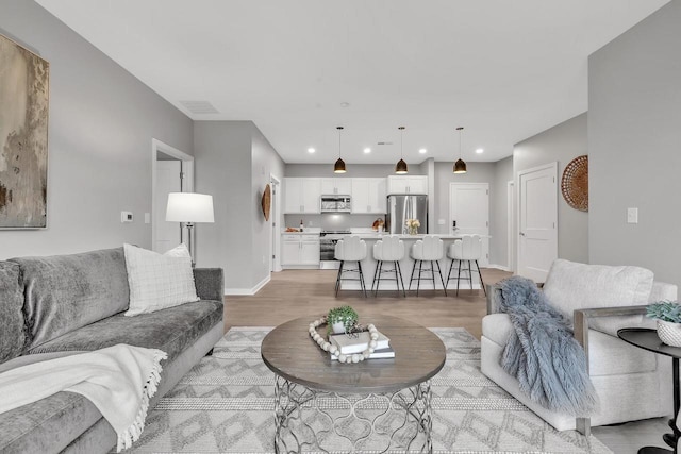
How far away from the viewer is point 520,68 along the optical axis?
320 centimetres

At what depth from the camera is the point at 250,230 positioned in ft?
15.7

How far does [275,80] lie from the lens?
343 cm

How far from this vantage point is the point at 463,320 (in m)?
3.63

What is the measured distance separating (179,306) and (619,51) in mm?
4120

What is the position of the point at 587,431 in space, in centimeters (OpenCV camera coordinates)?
(125, 103, 161)

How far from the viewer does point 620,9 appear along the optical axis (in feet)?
7.70

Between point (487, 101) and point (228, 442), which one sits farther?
point (487, 101)

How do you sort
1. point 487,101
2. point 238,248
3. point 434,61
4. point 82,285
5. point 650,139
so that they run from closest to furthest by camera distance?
point 82,285, point 650,139, point 434,61, point 487,101, point 238,248

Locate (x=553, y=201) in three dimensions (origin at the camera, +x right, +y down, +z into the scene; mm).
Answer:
(3371, -404, 5051)

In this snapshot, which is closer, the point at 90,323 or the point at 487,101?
the point at 90,323

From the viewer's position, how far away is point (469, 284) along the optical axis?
527cm

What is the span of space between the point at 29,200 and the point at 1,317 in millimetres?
977

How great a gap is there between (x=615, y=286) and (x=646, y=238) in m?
1.00

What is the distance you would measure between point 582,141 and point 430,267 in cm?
279

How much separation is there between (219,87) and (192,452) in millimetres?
3448

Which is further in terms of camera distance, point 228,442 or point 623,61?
point 623,61

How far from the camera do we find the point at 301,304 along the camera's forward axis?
4344 millimetres

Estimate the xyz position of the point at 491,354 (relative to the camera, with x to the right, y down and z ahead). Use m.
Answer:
(1.02, 0.87, 2.17)

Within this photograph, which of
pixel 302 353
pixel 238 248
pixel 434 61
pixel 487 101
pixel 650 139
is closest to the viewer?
pixel 302 353

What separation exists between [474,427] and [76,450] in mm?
1786

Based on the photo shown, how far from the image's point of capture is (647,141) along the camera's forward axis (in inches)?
96.7

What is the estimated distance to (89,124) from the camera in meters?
2.71
